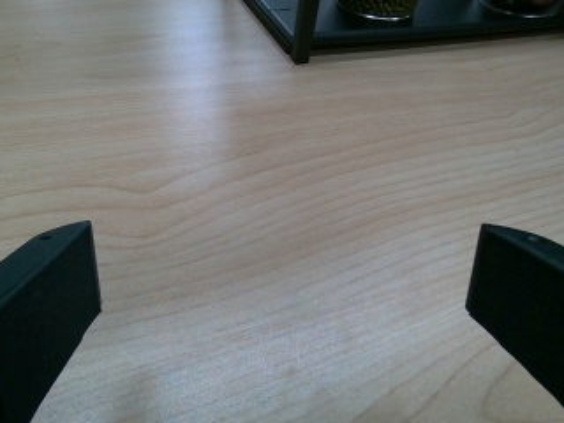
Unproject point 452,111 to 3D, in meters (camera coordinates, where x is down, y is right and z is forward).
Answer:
(-0.059, 0.100, 0.235)

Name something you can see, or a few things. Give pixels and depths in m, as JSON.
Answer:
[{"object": "rack post", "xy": [305, 29], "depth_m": 0.243}]

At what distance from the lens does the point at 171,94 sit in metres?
0.22

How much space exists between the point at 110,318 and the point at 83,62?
0.614 feet

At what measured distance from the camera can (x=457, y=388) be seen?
0.400 ft

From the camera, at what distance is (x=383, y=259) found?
153mm

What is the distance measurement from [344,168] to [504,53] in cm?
20.2

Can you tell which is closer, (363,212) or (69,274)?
(69,274)

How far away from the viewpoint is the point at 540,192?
0.629ft

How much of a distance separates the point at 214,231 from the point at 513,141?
0.17 metres

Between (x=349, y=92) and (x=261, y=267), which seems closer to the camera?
(x=261, y=267)

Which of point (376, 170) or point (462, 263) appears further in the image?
point (376, 170)

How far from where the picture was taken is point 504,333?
86 millimetres

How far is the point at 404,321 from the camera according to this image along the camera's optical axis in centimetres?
13.5

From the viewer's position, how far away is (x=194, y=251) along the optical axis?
145mm

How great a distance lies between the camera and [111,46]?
252 millimetres

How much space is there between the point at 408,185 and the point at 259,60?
5.35 inches

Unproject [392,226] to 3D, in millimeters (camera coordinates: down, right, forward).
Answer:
(6, 46, 166)
